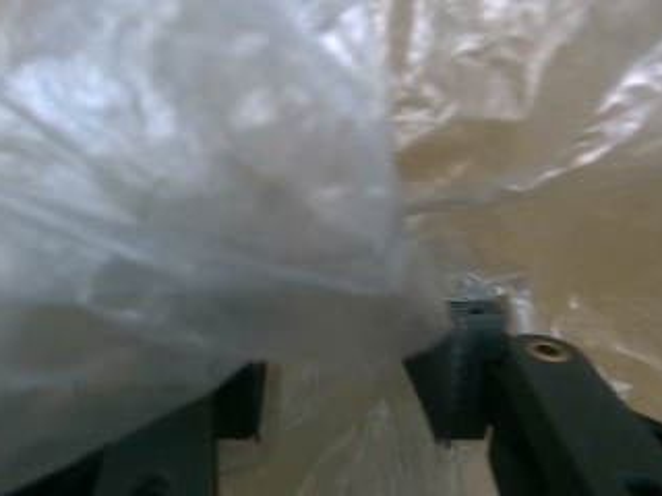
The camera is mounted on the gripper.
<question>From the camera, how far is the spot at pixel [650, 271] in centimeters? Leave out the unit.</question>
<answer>17.8</answer>
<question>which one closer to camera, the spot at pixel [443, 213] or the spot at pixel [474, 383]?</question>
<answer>spot at pixel [474, 383]</answer>
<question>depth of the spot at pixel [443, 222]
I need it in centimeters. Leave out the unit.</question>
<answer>16.8</answer>
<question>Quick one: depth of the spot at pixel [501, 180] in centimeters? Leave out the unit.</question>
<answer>17.2</answer>
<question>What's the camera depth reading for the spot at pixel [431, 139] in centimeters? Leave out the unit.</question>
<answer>16.7</answer>
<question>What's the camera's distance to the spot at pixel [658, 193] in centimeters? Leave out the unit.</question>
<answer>18.1</answer>
